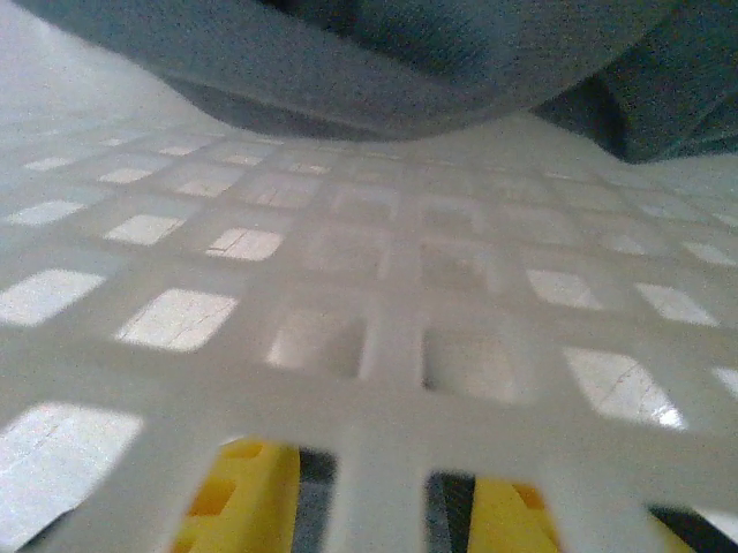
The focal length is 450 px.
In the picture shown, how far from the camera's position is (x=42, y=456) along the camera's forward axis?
5.12 inches

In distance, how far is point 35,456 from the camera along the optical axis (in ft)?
0.427

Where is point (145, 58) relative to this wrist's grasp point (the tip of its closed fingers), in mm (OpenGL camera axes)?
(-56, 90, -19)

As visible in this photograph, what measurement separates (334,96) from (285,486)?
0.322 feet

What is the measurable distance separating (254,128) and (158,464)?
4.96 inches

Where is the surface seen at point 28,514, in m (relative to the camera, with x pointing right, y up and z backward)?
(-0.100, -0.070, -0.134)

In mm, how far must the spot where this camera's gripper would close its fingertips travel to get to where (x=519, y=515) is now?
40

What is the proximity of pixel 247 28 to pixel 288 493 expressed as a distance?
109 mm

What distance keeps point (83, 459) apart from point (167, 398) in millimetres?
106

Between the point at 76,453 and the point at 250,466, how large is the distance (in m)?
0.089

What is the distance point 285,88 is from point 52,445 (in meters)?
0.121

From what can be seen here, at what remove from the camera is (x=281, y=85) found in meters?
0.120

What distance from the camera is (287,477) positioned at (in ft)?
0.265

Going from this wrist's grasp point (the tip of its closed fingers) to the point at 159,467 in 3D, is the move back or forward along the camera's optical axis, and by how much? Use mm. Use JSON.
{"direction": "back", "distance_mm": 49}

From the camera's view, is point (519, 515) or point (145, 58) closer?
point (519, 515)

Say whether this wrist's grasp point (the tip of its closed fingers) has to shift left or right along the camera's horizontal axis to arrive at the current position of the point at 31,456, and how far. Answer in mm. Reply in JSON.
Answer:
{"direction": "left", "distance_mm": 98}

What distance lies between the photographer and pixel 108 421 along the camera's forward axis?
0.130 m

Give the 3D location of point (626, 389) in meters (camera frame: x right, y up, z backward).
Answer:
(0.068, -0.029, -0.117)

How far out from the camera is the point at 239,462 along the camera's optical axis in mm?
74

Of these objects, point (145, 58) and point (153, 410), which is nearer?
point (153, 410)

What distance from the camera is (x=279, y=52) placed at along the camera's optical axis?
0.385 ft

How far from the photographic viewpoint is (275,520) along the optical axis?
0.071 m

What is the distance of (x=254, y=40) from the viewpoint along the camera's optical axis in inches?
4.54

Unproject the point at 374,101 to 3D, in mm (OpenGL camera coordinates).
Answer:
(3, 50, -127)
